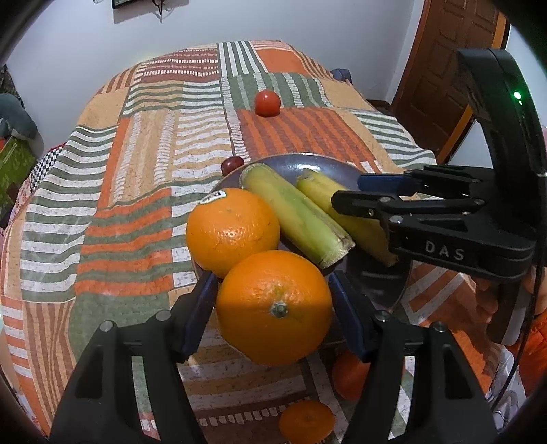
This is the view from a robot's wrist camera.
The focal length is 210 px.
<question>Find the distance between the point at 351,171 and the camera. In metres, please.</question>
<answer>0.216 m.</answer>
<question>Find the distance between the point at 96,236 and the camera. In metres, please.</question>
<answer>0.168 m.</answer>
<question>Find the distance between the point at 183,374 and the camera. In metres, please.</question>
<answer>0.108 m.</answer>
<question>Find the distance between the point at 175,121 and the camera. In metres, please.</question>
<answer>0.282 m.</answer>
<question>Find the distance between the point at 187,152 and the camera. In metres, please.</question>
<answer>0.238 m.</answer>
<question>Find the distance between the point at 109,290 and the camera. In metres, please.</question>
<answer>0.137 m.</answer>
